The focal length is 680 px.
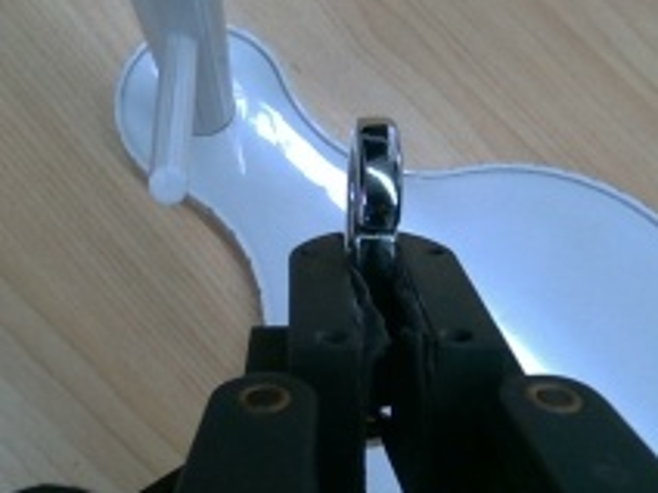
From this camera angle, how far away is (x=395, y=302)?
9.7 cm

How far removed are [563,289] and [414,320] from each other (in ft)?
0.512

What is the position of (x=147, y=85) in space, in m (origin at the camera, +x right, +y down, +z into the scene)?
(-0.061, -0.054, 0.225)

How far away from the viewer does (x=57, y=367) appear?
0.725 feet

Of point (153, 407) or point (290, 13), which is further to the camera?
point (290, 13)

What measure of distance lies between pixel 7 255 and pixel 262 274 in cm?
8.8

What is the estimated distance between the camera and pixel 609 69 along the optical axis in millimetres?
250

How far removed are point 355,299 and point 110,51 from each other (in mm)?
181

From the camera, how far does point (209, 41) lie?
15.8 cm

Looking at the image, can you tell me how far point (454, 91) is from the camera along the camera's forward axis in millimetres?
245

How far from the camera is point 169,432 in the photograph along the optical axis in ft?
0.726

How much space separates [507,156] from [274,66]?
0.289ft

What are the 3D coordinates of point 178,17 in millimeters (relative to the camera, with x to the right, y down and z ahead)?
(-32, -49, 142)

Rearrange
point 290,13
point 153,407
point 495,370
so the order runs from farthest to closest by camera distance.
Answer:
point 290,13
point 153,407
point 495,370

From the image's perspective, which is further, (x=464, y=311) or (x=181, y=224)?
(x=181, y=224)

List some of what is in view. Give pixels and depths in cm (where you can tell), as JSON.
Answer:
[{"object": "short white peg", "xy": [172, 119], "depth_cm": 12.8}, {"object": "shiny metal ring", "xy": [374, 178]}]

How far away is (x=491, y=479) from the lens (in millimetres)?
77

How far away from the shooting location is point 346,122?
0.787 feet
